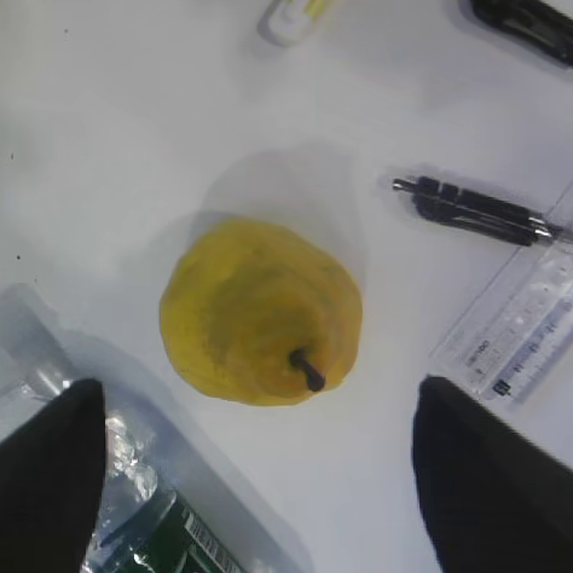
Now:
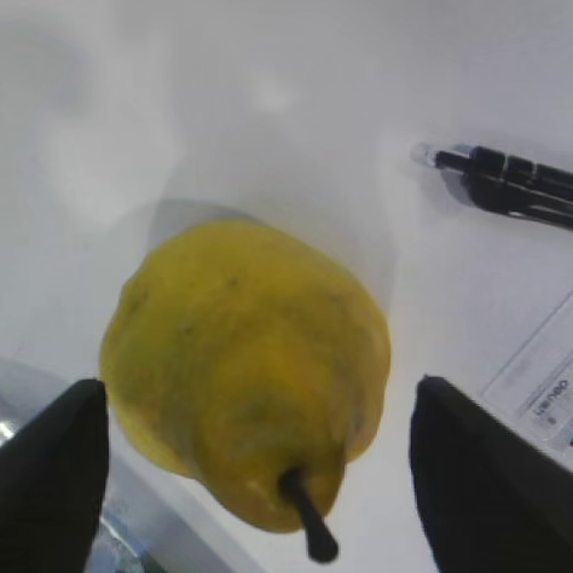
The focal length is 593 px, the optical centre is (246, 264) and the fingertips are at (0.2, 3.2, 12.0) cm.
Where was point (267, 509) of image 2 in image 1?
[282, 374]
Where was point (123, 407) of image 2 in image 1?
[181, 337]
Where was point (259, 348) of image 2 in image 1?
[277, 284]
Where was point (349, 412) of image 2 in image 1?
[334, 334]
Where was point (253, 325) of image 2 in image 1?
[272, 273]
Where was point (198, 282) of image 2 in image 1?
[234, 251]
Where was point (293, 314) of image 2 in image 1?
[297, 271]
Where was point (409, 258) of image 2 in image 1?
[376, 252]
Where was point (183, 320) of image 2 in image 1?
[225, 274]
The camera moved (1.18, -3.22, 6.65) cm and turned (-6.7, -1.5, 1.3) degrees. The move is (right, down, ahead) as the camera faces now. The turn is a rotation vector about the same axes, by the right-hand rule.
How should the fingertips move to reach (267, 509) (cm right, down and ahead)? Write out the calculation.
In image 1: (282, 374)
Lens distortion: small
With the camera's turn undone = (282, 374) rotated by (6.7, 1.5, -1.3) degrees = (299, 303)
Shift in y = 303 - 509 = -206 px
Pixels from centre = 303 - 264 = 39 px
Depth = (focal length · move down - pixels from centre · move ahead) / shift = (593 · (-3.22) - 39 · 6.65) / (-206) = (-1909.46 - 259.35) / (-206) = -2168.81 / (-206) = 10.5 cm
Right of the camera = (x - centre x) · depth / focal length = (267 - 246) · 10.5 / 593 = 0.4 cm
Down from the camera = (y - centre y) · depth / focal length = (509 - 264) · 10.5 / 593 = 4.3 cm
Offset = (right, down, depth) - fingertips = (0.4, 4.3, 10.5) - (0.2, 3.2, 12.0) = (0.2, 1.1, -1.5) cm
Is that point where the fingertips would close? yes
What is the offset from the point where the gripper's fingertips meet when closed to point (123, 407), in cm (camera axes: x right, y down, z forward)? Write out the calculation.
In image 1: (181, 337)
Lens distortion: small
With the camera's turn undone = (181, 337) rotated by (6.7, 1.5, -1.3) degrees = (198, 268)
Shift in y = 268 - 407 = -139 px
Pixels from centre = 268 - 264 = 4 px
Depth = (focal length · move down - pixels from centre · move ahead) / shift = (593 · (-3.22) - 4 · 6.65) / (-139) = (-1909.46 - 26.6) / (-139) = -1936.06 / (-139) = 13.9 cm
Right of the camera = (x - centre x) · depth / focal length = (123 - 246) · 13.9 / 593 = -2.9 cm
Down from the camera = (y - centre y) · depth / focal length = (407 - 264) · 13.9 / 593 = 3.4 cm
Offset = (right, down, depth) - fingertips = (-2.9, 3.4, 13.9) - (0.2, 3.2, 12.0) = (-3.1, 0.2, 1.9) cm
Is that point where the fingertips would close? no
